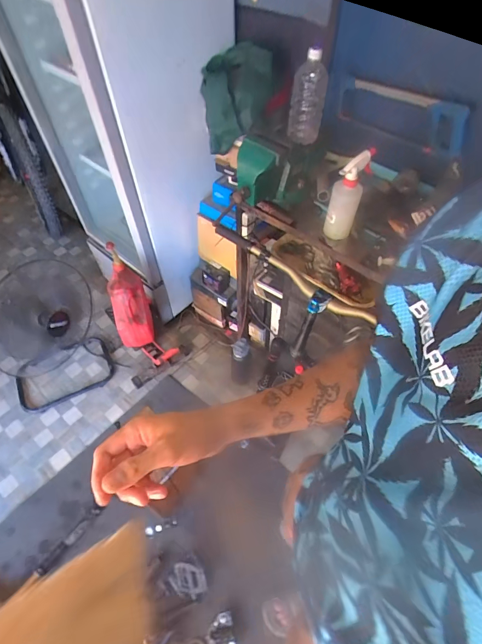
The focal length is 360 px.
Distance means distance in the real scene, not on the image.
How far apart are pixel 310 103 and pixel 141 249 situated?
0.87 metres

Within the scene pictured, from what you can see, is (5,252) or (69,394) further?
(5,252)

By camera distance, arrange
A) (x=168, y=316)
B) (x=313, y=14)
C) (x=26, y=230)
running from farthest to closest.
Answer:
(x=26, y=230) > (x=168, y=316) > (x=313, y=14)

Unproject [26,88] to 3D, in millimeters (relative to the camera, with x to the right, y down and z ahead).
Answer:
(-779, -849, 1295)

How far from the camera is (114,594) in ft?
0.90

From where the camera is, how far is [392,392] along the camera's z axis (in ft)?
1.10

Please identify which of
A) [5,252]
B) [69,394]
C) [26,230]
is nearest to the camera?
[69,394]

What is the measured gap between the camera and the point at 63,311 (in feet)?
4.64

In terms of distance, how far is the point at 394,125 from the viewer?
1.06 m

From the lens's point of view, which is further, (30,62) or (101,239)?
(101,239)

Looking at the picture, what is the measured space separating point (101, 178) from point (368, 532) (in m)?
1.62

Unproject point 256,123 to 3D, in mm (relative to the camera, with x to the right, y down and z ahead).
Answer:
(53, -675, 1215)

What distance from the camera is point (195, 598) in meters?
1.21

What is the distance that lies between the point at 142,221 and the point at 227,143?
43.7cm

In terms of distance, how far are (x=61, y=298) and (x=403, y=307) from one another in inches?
74.22

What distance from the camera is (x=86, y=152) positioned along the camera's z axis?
1.41 m

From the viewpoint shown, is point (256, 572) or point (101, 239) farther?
point (101, 239)

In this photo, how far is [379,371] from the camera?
374 mm

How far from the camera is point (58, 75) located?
1.11 m

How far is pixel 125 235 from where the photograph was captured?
1819mm

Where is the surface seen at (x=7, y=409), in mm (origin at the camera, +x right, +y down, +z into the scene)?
(-1065, 399, 1629)

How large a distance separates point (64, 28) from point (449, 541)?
119.9 centimetres

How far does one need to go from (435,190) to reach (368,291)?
0.33m
